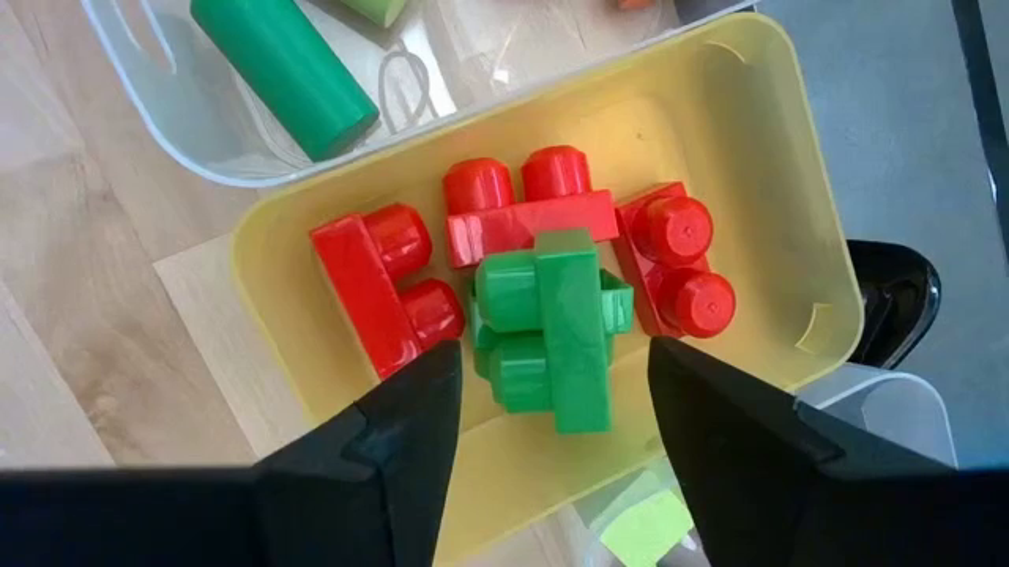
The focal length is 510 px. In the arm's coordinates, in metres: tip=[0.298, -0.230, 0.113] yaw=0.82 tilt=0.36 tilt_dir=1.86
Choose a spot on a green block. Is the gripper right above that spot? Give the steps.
Green block: at (560, 333)
Going straight down, the gripper lands at: (504, 331)
Offset right in the image ~ 0.016 m
Offset up in the image ~ 0.000 m
Image right, in the arm's axes = (cos(yaw), sin(yaw)) = (cos(0.82), sin(0.82)) = (0.682, 0.731)
Image up, in the arm's axes = (-sin(yaw), cos(yaw)) = (-0.731, 0.682)
Move = offset right * image right + offset up * image up = 0.016 * (0.682, 0.731) + 0.000 * (-0.731, 0.682) = (0.011, 0.012) m
Target = tip + move = (0.298, -0.230) + (0.011, 0.012) = (0.309, -0.218) m
Length of the move = sqrt(0.011**2 + 0.012**2) = 0.016 m
Lined up (within 0.02 m)? 0.016 < 0.02, so yes
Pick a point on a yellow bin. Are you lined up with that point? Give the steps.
Yellow bin: at (741, 189)
Going straight down, the gripper lands at: (504, 331)
Offset right in the image ~ 0.104 m
Offset up in the image ~ 0.051 m
Image right, in the arm's axes = (cos(yaw), sin(yaw)) = (cos(0.82), sin(0.82)) = (0.682, 0.731)
Image up, in the arm's axes = (-sin(yaw), cos(yaw)) = (-0.731, 0.682)
Move = offset right * image right + offset up * image up = 0.104 * (0.682, 0.731) + 0.051 * (-0.731, 0.682) = (0.034, 0.111) m
Target = tip + move = (0.298, -0.230) + (0.034, 0.111) = (0.332, -0.119) m
Length of the move = sqrt(0.034**2 + 0.111**2) = 0.116 m
Lined up (within 0.02 m)? 0.116 >= 0.02, so no
